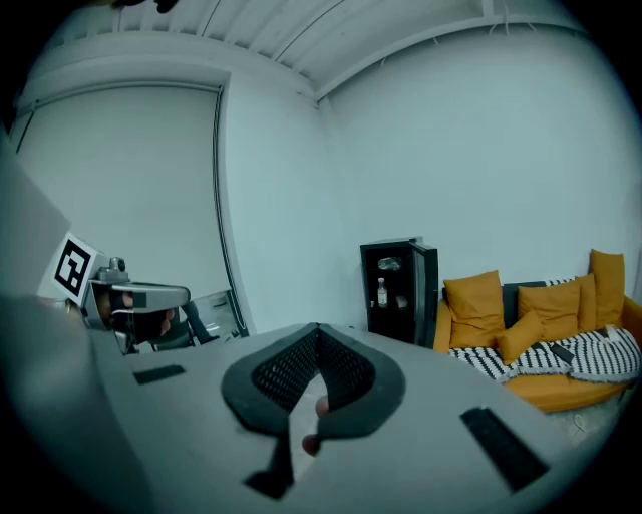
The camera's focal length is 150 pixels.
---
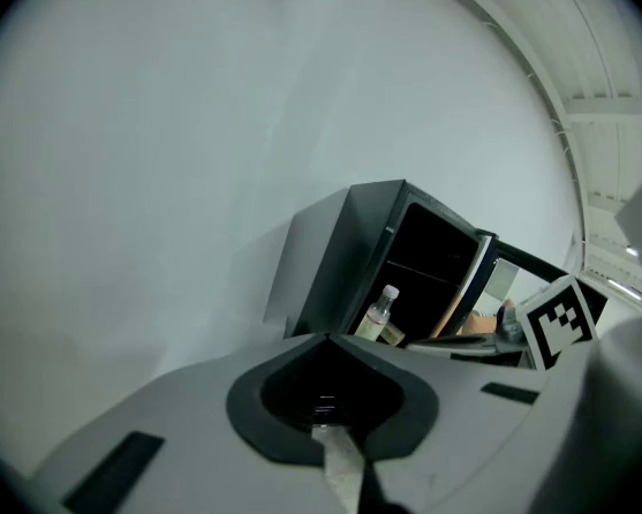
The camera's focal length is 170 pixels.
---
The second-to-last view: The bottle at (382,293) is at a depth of 98.0 centimetres.
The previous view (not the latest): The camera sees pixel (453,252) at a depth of 89.6 centimetres.
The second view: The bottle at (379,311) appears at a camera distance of 46.1 centimetres.
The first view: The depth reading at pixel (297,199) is 107.6 centimetres.
